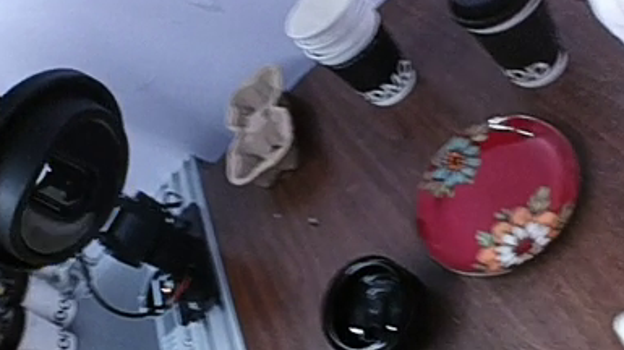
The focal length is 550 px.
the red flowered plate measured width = 0.153 meters.
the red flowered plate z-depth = 0.475 meters.
